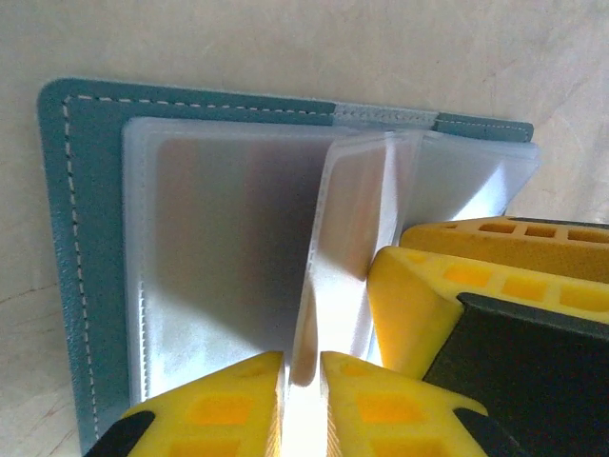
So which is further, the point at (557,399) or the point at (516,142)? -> The point at (516,142).
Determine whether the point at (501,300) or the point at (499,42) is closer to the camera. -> The point at (501,300).
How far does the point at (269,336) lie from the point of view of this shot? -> 10.2 centimetres.
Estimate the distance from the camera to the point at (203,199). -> 7.5 centimetres.
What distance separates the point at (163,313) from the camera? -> 8.1 centimetres.
